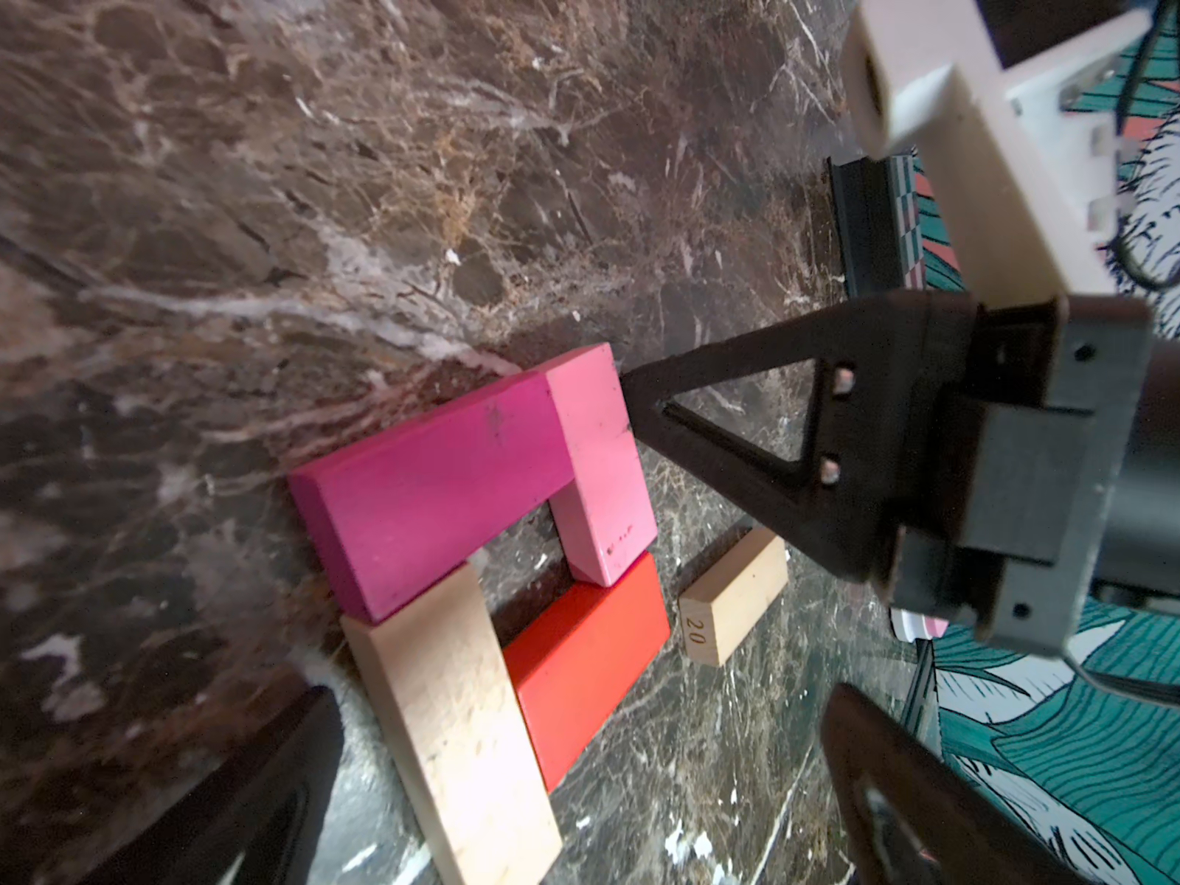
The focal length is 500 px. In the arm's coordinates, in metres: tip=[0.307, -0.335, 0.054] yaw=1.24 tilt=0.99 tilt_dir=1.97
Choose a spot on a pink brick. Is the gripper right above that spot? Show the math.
Pink brick: at (408, 499)
Going straight down, the gripper lands at: (495, 679)
Error right in the image ≈ -0.023 m
Error up in the image ≈ 0.037 m
Image right, in the arm's axes = (cos(yaw), sin(yaw)) = (cos(1.24), sin(1.24)) = (0.325, 0.946)
Image up, in the arm's axes = (-sin(yaw), cos(yaw)) = (-0.946, 0.325)
Move = error right × image right + error up × image up = -0.023 × (0.325, 0.946) + 0.037 × (-0.946, 0.325) = (-0.042, -0.010) m
Target = tip + move = (0.307, -0.335) + (-0.042, -0.010) = (0.265, -0.345) m
Length of the move = √((-0.042)² + (-0.010)²) = 0.043 m
Lined up (within 0.02 m)? 0.043 ≥ 0.02, so no
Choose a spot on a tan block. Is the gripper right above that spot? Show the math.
Tan block: at (428, 656)
Going straight down, the gripper lands at: (495, 679)
Error right in the image ≈ -0.017 m
Error up in the image ≈ 0.008 m
Image right, in the arm's axes = (cos(yaw), sin(yaw)) = (cos(1.24), sin(1.24)) = (0.325, 0.946)
Image up, in the arm's axes = (-sin(yaw), cos(yaw)) = (-0.946, 0.325)
Move = error right × image right + error up × image up = -0.017 × (0.325, 0.946) + 0.008 × (-0.946, 0.325) = (-0.013, -0.013) m
Target = tip + move = (0.307, -0.335) + (-0.013, -0.013) = (0.294, -0.348) m
Length of the move = √((-0.013)² + (-0.013)²) = 0.018 m
Lined up (within 0.02 m)? 0.018 < 0.02, so yes
